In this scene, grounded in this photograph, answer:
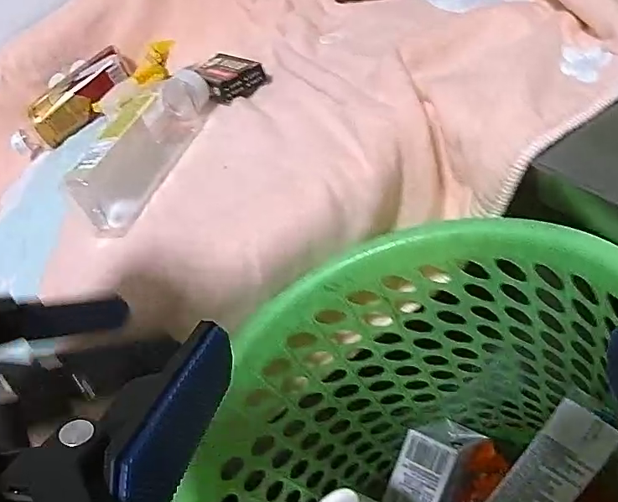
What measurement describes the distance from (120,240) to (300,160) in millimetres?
146

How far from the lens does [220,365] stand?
113mm

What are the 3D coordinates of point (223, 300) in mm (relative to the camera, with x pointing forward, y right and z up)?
(293, -49, -29)

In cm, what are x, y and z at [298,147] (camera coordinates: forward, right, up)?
(33.7, -0.7, 6.8)

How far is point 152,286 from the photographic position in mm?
305

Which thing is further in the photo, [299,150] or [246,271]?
[299,150]

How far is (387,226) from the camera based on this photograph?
30.9 centimetres

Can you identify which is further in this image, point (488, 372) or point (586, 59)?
point (488, 372)

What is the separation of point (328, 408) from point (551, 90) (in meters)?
0.250

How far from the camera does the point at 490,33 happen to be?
1.121 feet

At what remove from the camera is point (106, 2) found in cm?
60.3

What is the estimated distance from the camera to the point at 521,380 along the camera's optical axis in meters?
0.343

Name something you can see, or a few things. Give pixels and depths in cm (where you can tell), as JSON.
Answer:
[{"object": "yellow wrapper", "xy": [153, 61]}, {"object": "green mesh basket", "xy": [267, 346]}, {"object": "dark small box", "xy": [233, 76], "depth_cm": 42.3}, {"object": "clear plastic bottle", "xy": [141, 153]}, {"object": "gold-and-red box", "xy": [70, 103], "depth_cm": 55.8}, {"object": "peach towel", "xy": [317, 120], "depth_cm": 35.1}]

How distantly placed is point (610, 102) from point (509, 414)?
0.247 meters

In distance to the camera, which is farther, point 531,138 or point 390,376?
point 390,376

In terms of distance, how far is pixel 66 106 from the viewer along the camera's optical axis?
55.9 cm

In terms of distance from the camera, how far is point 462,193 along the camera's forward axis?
0.973 ft

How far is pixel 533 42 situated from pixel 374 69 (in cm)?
11.4
